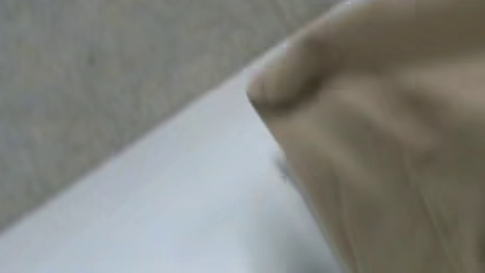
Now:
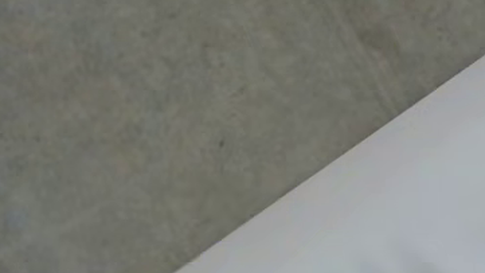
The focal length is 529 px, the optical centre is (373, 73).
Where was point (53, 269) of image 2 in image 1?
out of view
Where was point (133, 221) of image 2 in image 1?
out of view
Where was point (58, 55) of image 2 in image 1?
out of view
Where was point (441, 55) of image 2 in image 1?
out of view
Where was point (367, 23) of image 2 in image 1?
out of view
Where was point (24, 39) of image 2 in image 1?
out of view
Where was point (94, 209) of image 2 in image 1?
out of view
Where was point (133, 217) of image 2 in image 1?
out of view
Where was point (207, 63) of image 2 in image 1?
out of view
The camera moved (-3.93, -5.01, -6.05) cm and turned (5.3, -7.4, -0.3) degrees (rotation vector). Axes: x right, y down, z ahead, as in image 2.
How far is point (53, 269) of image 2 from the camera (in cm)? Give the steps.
Match in image 1: out of view, so can't triangulate
Depth ~ 59.9 cm
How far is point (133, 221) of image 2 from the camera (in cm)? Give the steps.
Match in image 1: out of view, so can't triangulate
Depth ~ 62.3 cm
